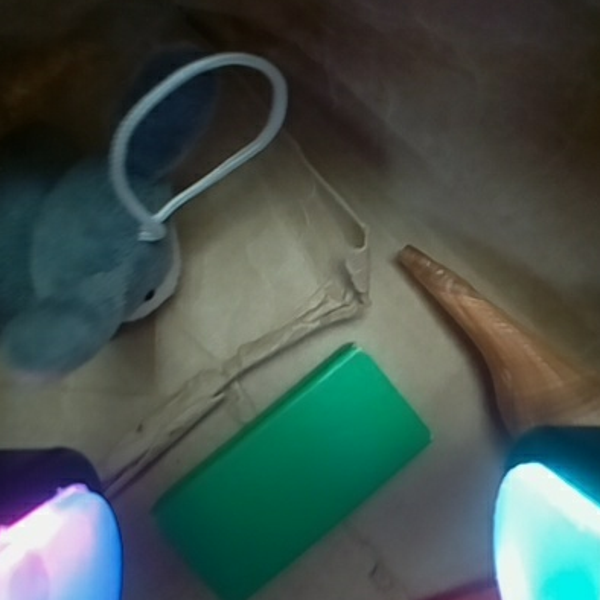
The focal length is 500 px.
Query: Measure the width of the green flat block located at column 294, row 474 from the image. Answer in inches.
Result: About 1.2 in across.
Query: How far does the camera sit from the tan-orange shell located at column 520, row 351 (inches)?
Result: About 4.5 in.
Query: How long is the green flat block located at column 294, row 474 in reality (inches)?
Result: I make the green flat block located at column 294, row 474 about 2.4 in.
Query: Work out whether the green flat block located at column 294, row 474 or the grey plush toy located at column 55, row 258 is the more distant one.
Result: My answer is the green flat block.
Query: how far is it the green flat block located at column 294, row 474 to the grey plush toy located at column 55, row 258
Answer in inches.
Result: About 2.7 in, straight-line.
